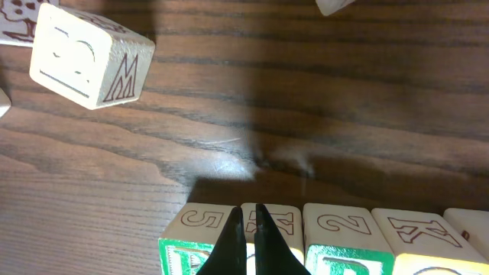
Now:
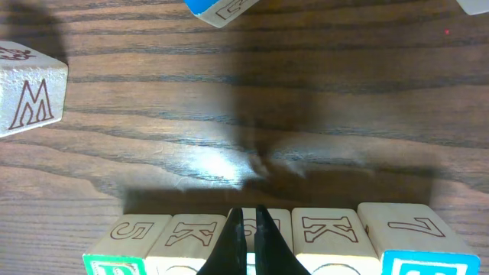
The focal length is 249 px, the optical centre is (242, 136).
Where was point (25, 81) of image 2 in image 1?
[125, 54]
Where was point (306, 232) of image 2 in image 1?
[399, 233]
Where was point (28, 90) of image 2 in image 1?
[125, 64]
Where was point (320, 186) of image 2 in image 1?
[406, 187]
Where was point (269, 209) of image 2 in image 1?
[347, 208]
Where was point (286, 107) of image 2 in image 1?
[383, 102]
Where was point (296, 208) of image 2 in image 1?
[376, 209]
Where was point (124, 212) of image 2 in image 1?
[188, 200]
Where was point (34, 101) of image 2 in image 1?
[126, 76]
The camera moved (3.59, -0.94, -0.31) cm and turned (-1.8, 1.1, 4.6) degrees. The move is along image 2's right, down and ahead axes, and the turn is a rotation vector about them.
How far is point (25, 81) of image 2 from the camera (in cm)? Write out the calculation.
Match in image 1: (125, 54)
Lens distortion: small
Corrected for the turn = (125, 54) rotated by (1.8, -1.1, -4.6) degrees = (111, 54)
Shift in x = 111 − 25 = 86 px
Pixels from centre = 111 − 242 = -131 px
Depth = (focal length × move right − pixels from centre × move ahead) / shift = (249 × 3.59 − (-131) × (-0.31)) / 86 = (893.91 − 40.61) / 86 = 853.3 / 86 = 9.9 cm
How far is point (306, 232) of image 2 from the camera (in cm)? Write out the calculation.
Match in image 1: (399, 233)
Lens distortion: small
Corrected for the turn = (399, 233) rotated by (1.8, -1.1, -4.6) degrees = (398, 211)
Shift in x = 398 − 306 = 92 px
Pixels from centre = 398 − 242 = 156 px
Depth = (focal length × move right − pixels from centre × move ahead) / shift = (249 × 3.59 − 156 × (-0.31)) / 92 = (893.91 − (-48.36)) / 92 = 942.27 / 92 = 10.2 cm
